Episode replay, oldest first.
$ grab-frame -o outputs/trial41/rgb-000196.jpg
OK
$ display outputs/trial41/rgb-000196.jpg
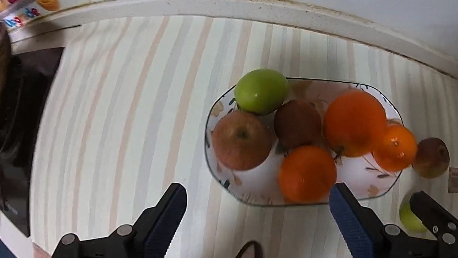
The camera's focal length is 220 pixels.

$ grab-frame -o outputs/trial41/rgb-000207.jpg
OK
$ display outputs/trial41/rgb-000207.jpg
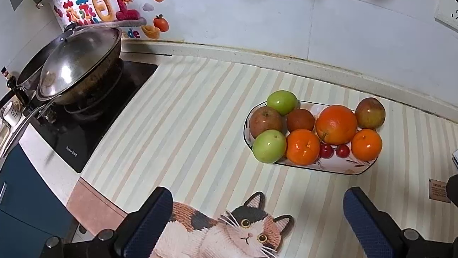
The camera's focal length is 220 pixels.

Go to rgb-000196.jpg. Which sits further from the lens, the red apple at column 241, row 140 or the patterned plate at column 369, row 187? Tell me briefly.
The farther one is the patterned plate.
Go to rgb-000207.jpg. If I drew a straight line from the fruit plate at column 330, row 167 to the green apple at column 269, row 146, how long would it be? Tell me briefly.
About 13.1 cm apart.
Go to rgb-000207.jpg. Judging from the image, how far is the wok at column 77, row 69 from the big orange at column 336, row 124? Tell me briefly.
Around 60.6 cm, point to point.
